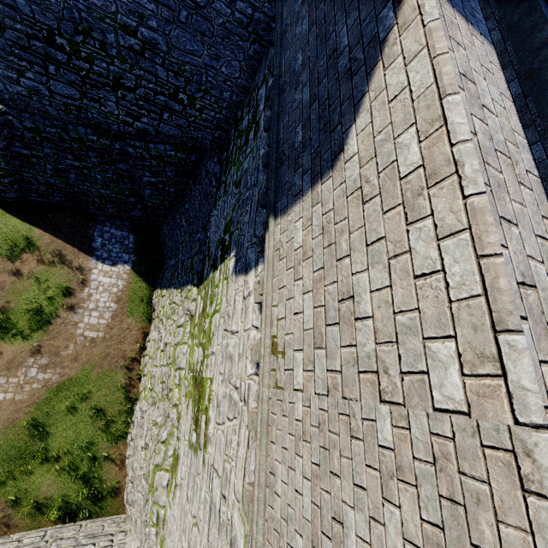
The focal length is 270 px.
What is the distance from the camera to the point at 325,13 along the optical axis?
3.70 meters

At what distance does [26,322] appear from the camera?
12172mm

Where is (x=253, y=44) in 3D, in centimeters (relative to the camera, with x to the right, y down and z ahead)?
(-62, -673, 805)

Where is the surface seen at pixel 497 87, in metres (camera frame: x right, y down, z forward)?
(1.80, -1.50, 2.21)

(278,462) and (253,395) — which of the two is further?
(253,395)

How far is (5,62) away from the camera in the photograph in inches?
344

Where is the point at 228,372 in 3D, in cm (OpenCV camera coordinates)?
(-101, 217, 602)

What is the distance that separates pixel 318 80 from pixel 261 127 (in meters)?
3.95

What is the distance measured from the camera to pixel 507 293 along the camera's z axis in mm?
1336

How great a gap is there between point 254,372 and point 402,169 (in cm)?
397

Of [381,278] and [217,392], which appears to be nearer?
[381,278]

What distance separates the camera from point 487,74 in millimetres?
2193

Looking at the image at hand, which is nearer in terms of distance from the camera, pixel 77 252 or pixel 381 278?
pixel 381 278

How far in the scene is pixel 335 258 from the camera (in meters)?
2.54

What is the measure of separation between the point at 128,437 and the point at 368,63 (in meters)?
15.9

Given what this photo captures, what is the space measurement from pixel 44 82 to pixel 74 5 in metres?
3.29

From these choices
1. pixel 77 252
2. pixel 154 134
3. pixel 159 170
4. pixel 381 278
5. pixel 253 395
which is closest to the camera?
pixel 381 278

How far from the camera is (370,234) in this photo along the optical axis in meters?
2.20

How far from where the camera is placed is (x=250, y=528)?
3287mm

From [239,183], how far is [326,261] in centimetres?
621

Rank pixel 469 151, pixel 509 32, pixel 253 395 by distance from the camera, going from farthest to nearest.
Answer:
pixel 509 32
pixel 253 395
pixel 469 151

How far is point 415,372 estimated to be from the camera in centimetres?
165

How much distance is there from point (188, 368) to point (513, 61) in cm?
1153
